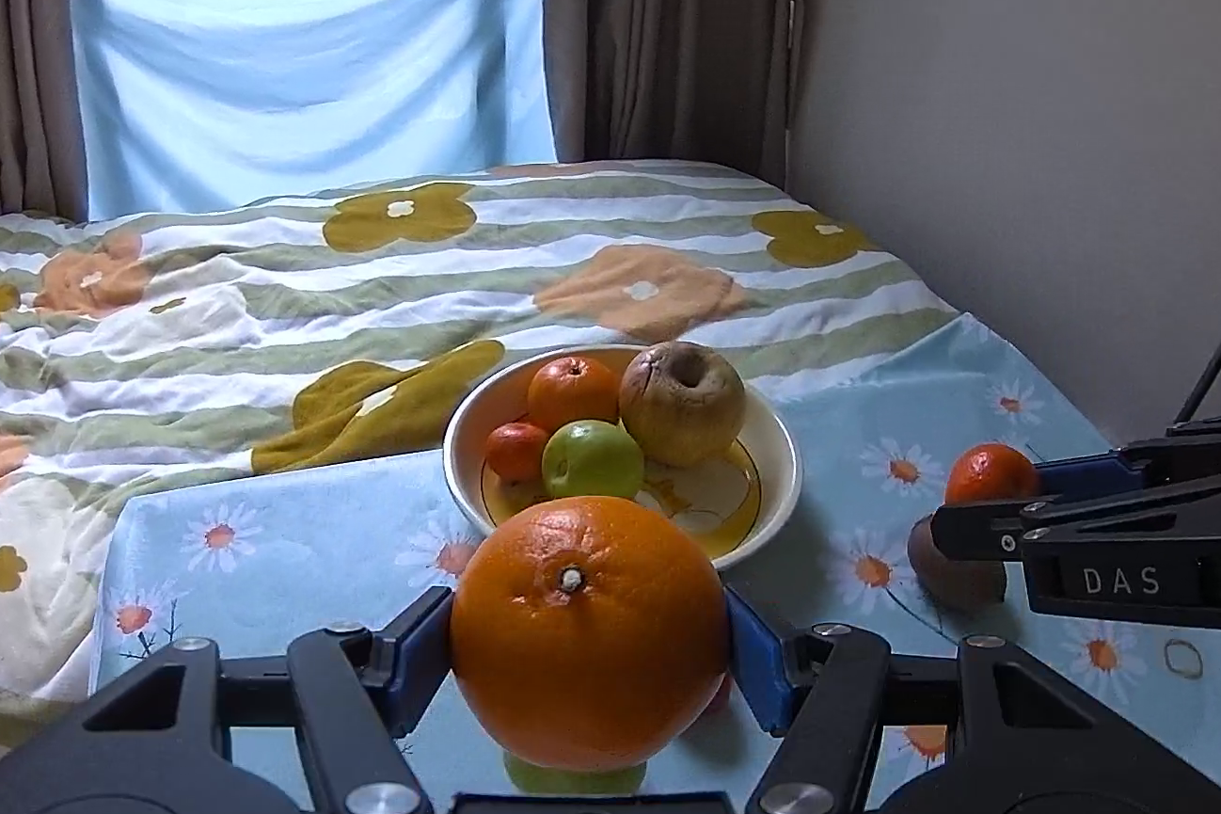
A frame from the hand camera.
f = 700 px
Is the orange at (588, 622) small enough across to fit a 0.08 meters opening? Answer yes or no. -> Yes.
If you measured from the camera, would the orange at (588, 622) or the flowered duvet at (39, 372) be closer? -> The orange.
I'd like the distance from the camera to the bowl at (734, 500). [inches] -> Around 15.5 inches.
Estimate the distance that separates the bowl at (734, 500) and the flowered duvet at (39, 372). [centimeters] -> Around 98.5 centimeters.
